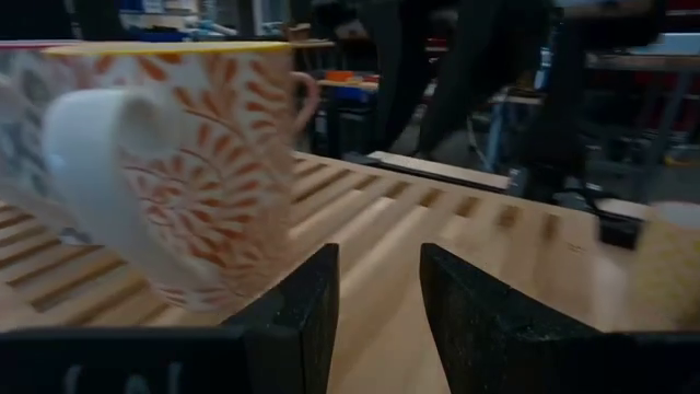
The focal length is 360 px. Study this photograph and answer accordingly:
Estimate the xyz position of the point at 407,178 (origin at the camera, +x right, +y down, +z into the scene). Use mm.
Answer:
(45, -17, 291)

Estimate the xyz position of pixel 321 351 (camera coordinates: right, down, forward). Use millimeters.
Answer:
(-7, 33, 77)

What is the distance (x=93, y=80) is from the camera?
10.1cm

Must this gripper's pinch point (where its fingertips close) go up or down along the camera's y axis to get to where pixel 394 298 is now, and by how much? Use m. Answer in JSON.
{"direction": "down", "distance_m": 0.025}

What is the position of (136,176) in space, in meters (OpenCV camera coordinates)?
(-0.068, -0.007, 0.111)

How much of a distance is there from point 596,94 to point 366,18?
342.9 cm

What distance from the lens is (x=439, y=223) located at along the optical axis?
22.3 cm

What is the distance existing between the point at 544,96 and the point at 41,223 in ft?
1.87

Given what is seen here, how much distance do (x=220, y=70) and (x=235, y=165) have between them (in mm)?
32

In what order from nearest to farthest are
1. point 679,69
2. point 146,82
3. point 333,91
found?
point 146,82
point 679,69
point 333,91

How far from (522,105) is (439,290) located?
2894 mm

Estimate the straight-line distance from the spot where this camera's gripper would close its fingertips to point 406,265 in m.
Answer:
0.08

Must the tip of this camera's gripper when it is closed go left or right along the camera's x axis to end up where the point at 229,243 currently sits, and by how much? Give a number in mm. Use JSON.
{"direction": "left", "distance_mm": 58}

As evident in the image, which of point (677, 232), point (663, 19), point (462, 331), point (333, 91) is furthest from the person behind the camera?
point (333, 91)

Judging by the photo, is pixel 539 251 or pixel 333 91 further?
pixel 333 91

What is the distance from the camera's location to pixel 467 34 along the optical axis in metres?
0.16

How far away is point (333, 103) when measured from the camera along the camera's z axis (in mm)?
3036

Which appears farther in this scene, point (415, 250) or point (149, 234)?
point (415, 250)

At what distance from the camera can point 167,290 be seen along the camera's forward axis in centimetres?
14.6

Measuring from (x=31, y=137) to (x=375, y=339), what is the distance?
0.18m

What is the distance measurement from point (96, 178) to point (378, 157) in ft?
2.50

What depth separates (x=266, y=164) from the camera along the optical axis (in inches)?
5.25

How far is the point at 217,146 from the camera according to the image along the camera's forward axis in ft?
0.38

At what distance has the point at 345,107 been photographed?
3.00 metres

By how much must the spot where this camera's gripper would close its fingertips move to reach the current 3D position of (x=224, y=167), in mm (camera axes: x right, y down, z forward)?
(-54, -30, 12)

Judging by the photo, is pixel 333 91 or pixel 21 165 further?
pixel 333 91

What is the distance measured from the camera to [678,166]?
301.1cm
